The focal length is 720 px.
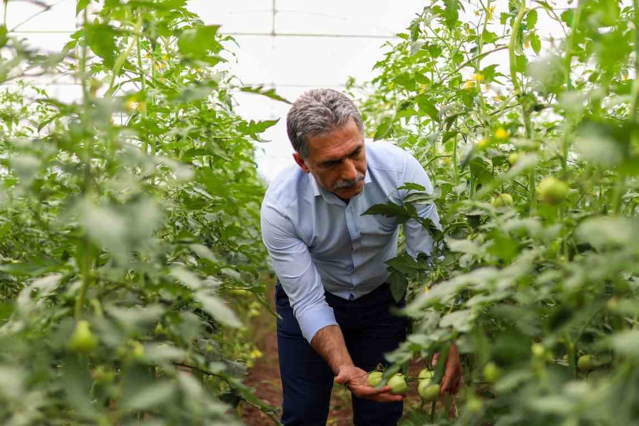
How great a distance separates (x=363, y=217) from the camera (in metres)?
2.32

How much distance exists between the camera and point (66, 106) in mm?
1121

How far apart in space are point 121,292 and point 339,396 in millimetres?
2911

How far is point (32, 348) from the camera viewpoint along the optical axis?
103cm

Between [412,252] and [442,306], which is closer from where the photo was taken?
[442,306]

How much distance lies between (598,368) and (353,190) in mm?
1056

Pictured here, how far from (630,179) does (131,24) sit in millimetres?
1166

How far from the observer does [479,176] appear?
183 cm

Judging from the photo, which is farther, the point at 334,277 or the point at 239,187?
the point at 334,277

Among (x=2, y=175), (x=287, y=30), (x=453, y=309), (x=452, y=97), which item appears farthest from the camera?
(x=287, y=30)

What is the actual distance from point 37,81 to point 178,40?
3.33 metres

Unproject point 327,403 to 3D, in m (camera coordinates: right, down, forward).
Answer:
(0.03, 0.64, 2.43)

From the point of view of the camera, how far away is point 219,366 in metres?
1.16

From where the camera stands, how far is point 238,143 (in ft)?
8.85

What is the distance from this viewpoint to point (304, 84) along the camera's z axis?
10.5 m

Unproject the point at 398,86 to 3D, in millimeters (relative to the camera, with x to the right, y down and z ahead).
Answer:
(370, -590, 3401)

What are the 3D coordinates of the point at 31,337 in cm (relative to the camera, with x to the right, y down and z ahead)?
(-42, 18, 105)

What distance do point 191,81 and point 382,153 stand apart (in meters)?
0.76

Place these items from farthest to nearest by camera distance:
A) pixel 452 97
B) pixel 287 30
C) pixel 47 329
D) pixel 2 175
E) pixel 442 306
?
pixel 287 30 > pixel 2 175 > pixel 452 97 > pixel 442 306 > pixel 47 329

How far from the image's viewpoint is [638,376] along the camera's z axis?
2.80 ft

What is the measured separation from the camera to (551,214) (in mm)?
1245

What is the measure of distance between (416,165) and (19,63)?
148cm

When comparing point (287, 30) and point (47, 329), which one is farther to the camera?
point (287, 30)
